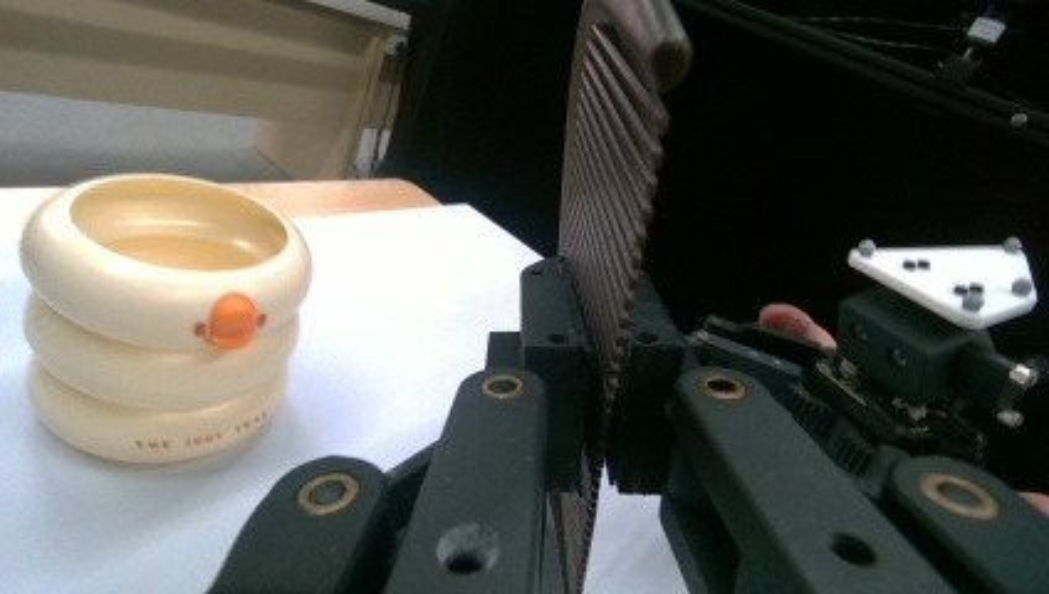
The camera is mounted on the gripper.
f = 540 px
Q: For this image, determine the depth of the orange duck-like knob at (231, 320). Answer in cm. A rough figure will do. Answer in JSON.
A: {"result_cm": 20}
Q: Estimate the orange duck-like knob at (231, 320)'s real width, not how big it looks in the image. Answer in cm. A rough figure will do. Answer in JSON.
A: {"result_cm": 2}
